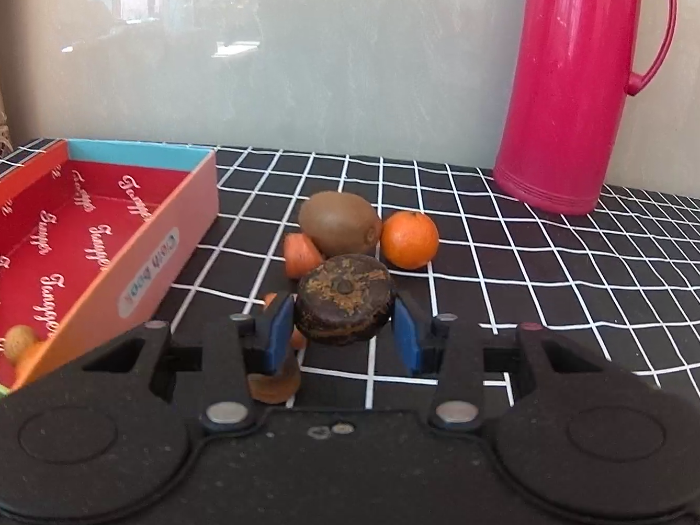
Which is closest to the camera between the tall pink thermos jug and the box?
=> box
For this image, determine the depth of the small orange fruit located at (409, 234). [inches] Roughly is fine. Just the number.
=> 10
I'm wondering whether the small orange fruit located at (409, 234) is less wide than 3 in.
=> yes
